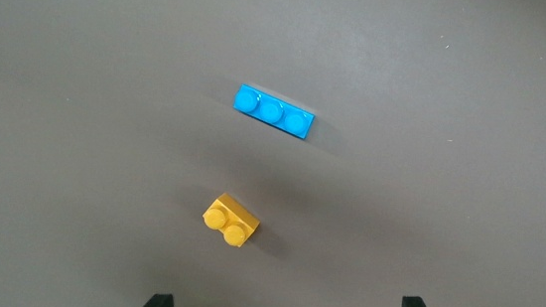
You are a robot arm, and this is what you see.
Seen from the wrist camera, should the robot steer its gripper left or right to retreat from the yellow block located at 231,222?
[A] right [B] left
A
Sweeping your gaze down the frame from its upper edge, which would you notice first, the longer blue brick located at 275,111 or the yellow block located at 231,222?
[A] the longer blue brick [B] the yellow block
A
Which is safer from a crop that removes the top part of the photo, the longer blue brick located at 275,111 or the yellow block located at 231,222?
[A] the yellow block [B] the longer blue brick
A
